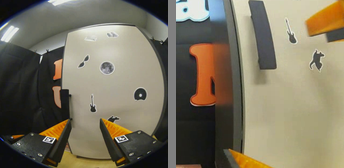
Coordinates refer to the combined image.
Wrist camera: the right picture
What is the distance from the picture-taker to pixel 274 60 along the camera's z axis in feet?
1.065

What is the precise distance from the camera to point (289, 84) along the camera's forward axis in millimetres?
350

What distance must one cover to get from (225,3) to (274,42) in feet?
0.453

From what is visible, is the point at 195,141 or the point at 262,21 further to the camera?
the point at 195,141

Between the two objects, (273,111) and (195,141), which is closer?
(273,111)

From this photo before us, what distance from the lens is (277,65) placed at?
344mm

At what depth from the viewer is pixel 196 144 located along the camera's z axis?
0.679 meters

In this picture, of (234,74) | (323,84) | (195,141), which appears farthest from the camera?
(195,141)

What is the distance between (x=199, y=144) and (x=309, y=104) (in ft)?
1.778

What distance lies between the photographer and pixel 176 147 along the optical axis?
2.132ft

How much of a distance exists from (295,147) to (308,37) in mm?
265

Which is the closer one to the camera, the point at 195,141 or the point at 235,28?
the point at 235,28

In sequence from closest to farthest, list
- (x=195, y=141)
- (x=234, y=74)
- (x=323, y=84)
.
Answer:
1. (x=234, y=74)
2. (x=323, y=84)
3. (x=195, y=141)

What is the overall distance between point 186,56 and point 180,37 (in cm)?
10.8

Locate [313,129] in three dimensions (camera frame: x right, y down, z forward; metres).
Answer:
(0.131, 0.110, 0.367)

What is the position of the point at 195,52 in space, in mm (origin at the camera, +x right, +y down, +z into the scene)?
(-271, -151, 677)

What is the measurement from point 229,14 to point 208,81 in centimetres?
42.0

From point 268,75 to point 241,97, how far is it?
6.9cm

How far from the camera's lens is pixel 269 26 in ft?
1.094

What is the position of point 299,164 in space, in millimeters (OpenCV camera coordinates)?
(112, 200, 349)

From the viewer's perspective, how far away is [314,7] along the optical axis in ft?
1.300

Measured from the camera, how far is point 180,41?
0.671m

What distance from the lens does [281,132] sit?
337 millimetres
